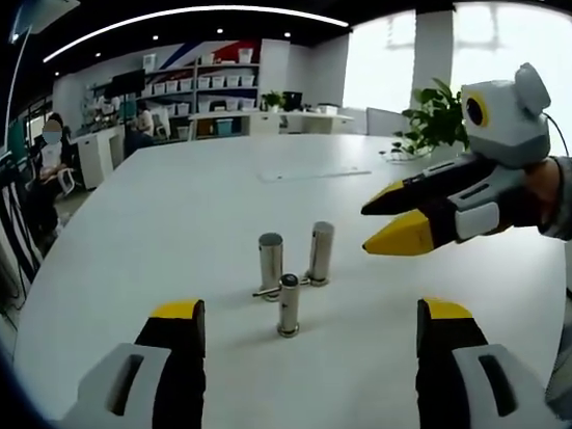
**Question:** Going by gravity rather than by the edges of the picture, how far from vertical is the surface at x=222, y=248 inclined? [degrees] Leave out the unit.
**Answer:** 90

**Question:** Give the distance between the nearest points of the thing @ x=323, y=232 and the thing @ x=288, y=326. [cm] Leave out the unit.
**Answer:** 5.5

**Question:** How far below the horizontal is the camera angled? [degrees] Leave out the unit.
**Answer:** 29

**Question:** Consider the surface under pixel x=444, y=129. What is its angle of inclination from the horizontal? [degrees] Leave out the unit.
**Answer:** 76

